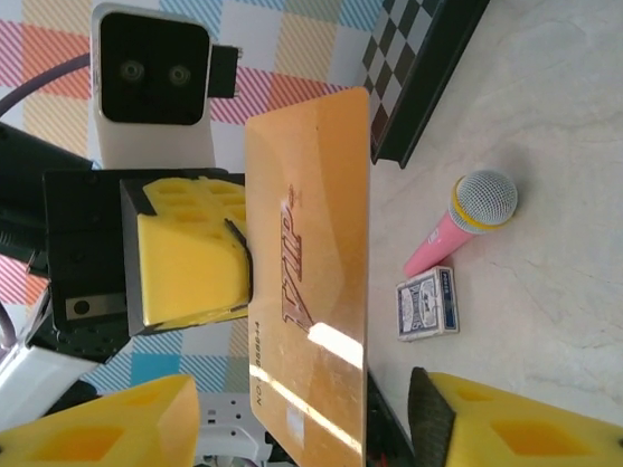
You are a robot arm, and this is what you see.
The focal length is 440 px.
Q: Camera distance of the surface at (487, 94)? I need it in cm. Write numbers in words.
A: forty-two centimetres
Q: I need to know: is the surface at (119, 440) nearer the camera than the surface at (16, 360) is? True or false?
A: true
Q: Give the depth of the surface at (384, 298) relative to the camera. I need it in cm. Write numbers in words.
A: fifty-nine centimetres
Q: The surface at (216, 96) is how far from the camera? I need it in cm. Write numbers in words.
A: nineteen centimetres
Q: Please determine how far apart the surface at (313, 349) and the surface at (449, 49) are. I need it in cm. Write numbers in words.
A: forty-five centimetres
